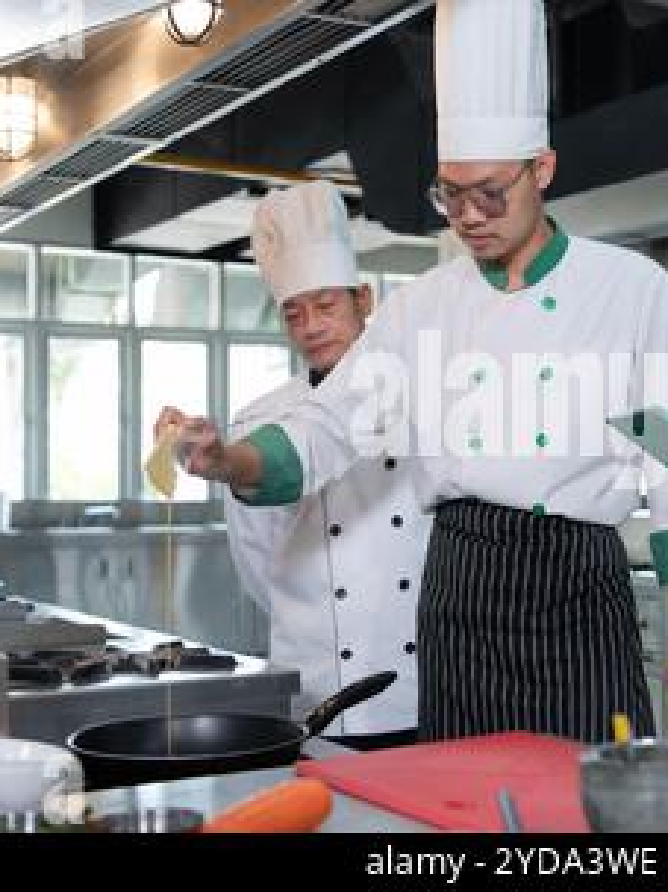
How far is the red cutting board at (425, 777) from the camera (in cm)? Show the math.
Opposite edges: (298, 773), (579, 773)
Real span ≈ 30.1 cm
Apparent span = 579 − 298 = 281 px
Focal length ≈ 1310 px
Depth = focal length × real span / apparent span = 1310 × 30.1 / 281 = 140.3 cm
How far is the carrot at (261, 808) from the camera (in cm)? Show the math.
Opposite edges: (208, 820), (326, 820)
Real span ≈ 10.5 cm
Apparent span = 326 − 208 = 118 px
Depth = focal length × real span / apparent span = 1310 × 10.5 / 118 = 116.6 cm
